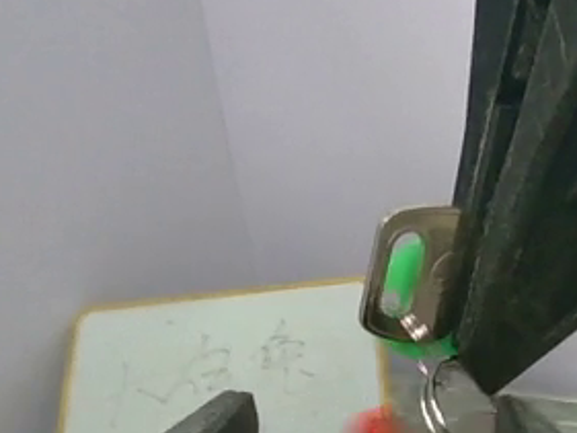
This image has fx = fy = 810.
If I'm looking through this camera, how far away is the surface at column 292, row 198 in inches? Roughly is fine.
Answer:
37
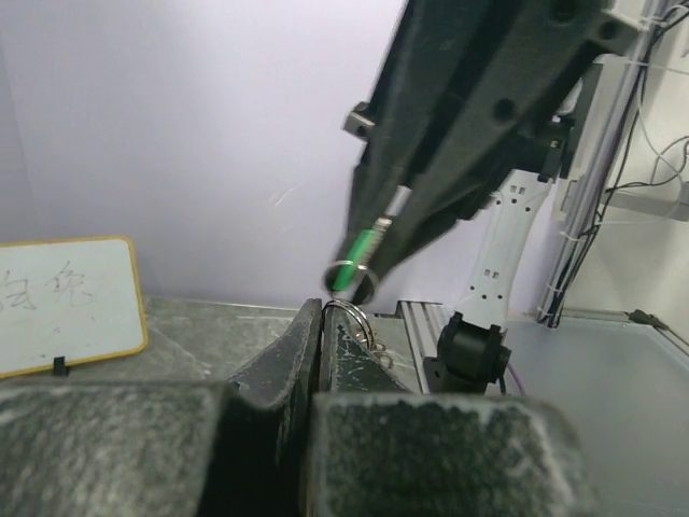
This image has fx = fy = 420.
If I'm looking through this camera, how far away is the surface at column 635, row 81 in inches? Roughly is fine.
Answer:
26
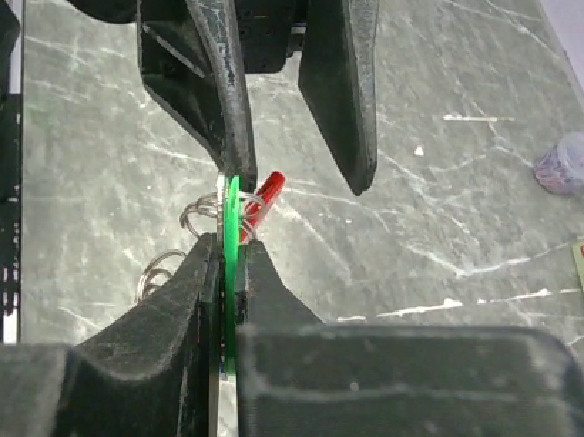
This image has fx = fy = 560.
If I'm looking through this camera, how far away is the surface at column 261, row 252 in inches? Roughly is fine.
Answer:
5
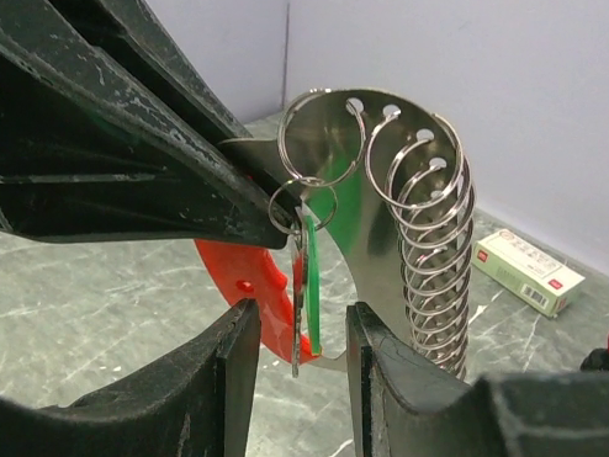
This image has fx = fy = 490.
If I'm looking through this camera, how far away is the surface at column 545, row 306 in inches? Roughly is fine.
Answer:
20
